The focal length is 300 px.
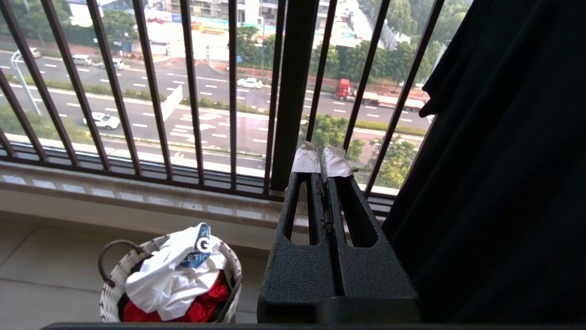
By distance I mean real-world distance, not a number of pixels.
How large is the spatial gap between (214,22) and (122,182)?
0.76 meters

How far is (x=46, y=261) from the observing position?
1.16 m

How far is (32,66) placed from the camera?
96.0 cm

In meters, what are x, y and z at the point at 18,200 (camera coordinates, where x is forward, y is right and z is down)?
(1.209, -1.131, 0.142)

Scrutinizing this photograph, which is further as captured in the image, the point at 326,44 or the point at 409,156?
the point at 409,156

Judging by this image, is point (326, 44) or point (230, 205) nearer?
point (326, 44)

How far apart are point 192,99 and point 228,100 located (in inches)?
4.82

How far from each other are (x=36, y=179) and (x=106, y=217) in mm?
293

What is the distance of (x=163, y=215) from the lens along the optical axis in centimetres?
118.8

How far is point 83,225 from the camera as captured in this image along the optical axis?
4.145 feet

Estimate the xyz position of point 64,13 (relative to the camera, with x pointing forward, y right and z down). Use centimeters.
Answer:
(83.7, -65.2, -43.1)

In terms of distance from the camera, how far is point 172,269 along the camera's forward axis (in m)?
0.77

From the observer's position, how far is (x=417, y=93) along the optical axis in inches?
36.05

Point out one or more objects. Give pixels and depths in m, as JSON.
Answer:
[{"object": "round woven laundry basket", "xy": [114, 293], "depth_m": 0.858}, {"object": "white garment", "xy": [169, 270], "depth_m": 0.769}]

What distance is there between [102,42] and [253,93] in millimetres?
471

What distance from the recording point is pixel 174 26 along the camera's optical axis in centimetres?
83.6

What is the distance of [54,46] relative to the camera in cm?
90.9
